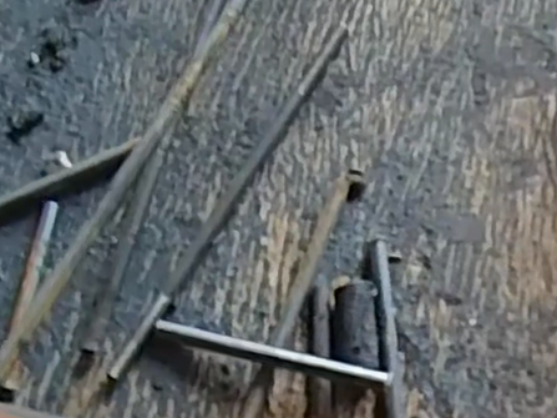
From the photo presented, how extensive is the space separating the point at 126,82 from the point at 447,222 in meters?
0.250

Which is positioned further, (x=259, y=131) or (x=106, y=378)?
(x=259, y=131)

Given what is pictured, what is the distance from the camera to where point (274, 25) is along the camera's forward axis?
26.10 inches

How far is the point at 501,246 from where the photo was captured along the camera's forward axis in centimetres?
60.6

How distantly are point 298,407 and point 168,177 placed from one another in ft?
0.592

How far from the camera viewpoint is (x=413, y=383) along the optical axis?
1.893ft

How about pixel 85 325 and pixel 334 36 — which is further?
pixel 334 36

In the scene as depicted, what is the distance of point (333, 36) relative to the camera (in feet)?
2.157

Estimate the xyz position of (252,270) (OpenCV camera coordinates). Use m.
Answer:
(-0.018, 0.041, 0.599)

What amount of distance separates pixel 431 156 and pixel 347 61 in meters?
0.093

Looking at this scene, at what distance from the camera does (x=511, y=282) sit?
0.598 meters

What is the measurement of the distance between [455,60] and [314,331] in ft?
0.737

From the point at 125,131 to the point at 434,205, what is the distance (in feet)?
0.732

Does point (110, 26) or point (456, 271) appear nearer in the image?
point (456, 271)

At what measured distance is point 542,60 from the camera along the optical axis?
2.138ft

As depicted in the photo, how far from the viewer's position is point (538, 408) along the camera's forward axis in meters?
0.572

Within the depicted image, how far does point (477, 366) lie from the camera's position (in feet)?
1.905

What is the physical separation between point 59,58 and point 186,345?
23.7cm

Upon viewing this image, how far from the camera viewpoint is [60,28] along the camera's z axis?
2.169ft

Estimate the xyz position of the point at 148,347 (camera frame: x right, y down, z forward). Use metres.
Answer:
(-0.086, 0.091, 0.587)

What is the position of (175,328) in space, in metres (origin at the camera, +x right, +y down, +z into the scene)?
(-0.067, 0.077, 0.573)
